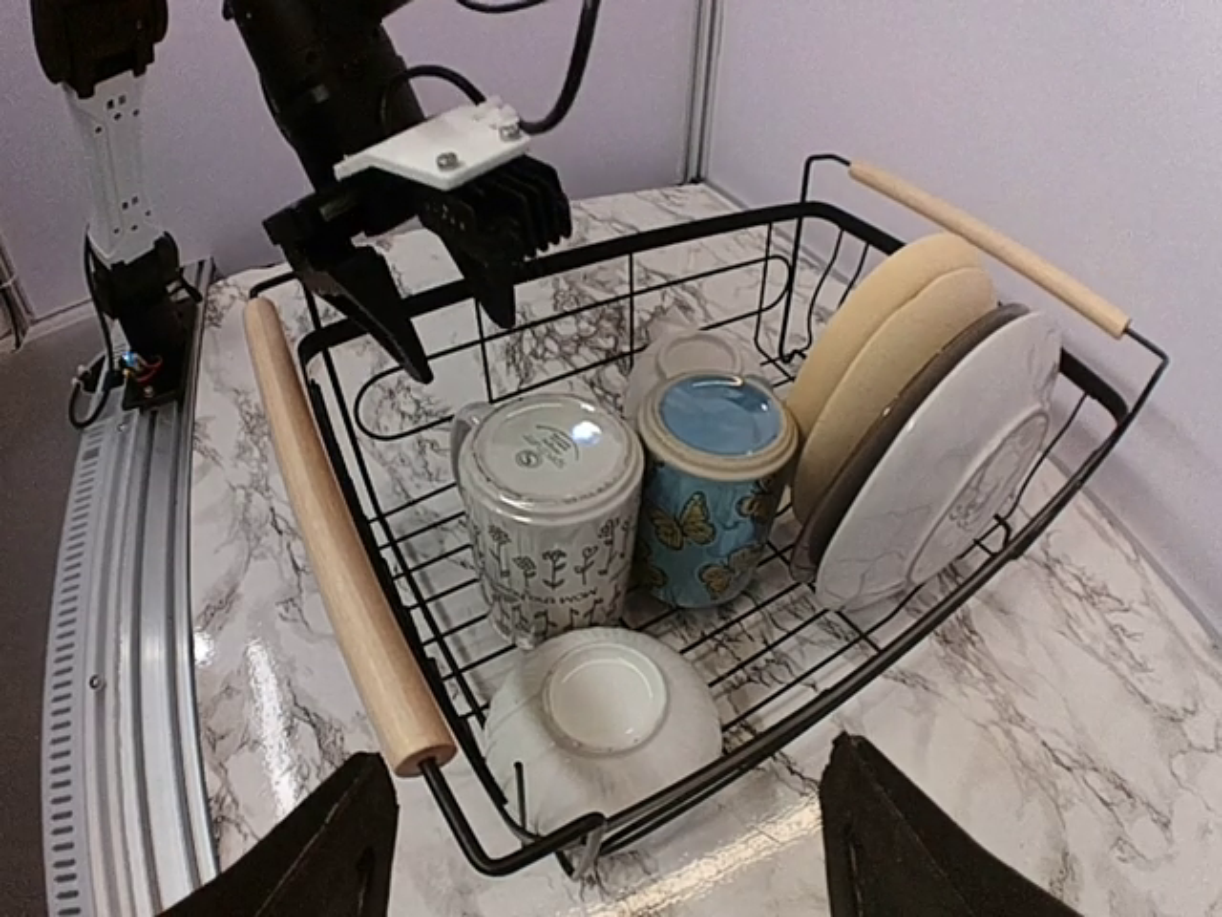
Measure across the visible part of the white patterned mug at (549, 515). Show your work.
Physical span ≈ 8.5 cm
Edge pixels: (468, 534), (641, 494)
Span in pixels = √((641 − 468)² + (534 − 494)²) = 178 px
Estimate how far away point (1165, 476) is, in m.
0.42
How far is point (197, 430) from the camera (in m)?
0.52
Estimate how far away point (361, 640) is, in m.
0.17
